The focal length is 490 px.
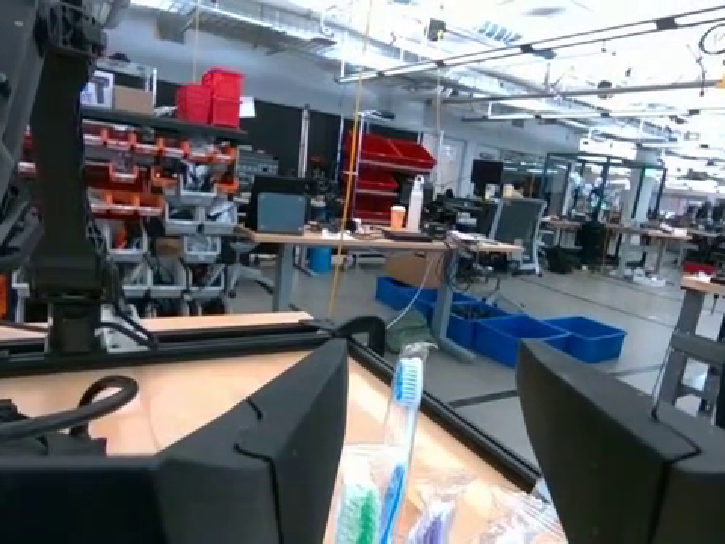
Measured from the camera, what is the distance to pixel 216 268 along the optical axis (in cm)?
232.2

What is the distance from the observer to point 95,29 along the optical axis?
0.447 metres

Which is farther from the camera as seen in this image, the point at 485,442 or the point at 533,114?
the point at 533,114

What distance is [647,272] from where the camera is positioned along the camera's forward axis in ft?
18.006

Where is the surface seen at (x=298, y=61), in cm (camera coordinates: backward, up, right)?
(-509.1, 218.3, -66.0)

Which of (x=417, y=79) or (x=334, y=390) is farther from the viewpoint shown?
(x=417, y=79)

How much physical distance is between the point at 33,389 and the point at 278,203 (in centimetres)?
183.7

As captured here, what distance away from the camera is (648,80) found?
5.039 meters

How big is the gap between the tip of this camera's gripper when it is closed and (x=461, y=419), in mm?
490

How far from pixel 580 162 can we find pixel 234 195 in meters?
4.616

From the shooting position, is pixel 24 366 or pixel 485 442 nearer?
pixel 485 442

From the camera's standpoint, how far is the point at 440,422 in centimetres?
57.7

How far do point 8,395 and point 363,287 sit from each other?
3650 mm

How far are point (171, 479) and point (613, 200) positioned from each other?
6336mm

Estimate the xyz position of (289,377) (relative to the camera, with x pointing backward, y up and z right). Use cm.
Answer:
(-8.4, -1.8, -1.2)

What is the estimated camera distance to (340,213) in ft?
9.900

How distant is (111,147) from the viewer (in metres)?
2.003

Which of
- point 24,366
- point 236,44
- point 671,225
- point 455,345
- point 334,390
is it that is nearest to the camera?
point 334,390

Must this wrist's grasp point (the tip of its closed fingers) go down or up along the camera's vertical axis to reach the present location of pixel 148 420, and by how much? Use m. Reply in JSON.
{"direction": "down", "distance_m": 0.137}

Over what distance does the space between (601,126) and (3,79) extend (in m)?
6.186

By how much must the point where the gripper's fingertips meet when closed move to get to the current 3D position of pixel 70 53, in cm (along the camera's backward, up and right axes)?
(-32.9, 21.0, -27.1)

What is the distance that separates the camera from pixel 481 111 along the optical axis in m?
5.534

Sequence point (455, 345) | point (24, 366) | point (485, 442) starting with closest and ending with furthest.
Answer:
point (485, 442) → point (24, 366) → point (455, 345)

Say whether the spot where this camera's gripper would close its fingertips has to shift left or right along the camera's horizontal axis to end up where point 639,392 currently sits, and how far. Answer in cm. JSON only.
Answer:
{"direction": "right", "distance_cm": 2.9}

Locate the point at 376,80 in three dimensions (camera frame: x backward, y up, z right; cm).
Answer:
(-537.5, 210.3, 16.3)

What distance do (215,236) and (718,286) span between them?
89.71 inches

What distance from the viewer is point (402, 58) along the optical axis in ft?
17.228
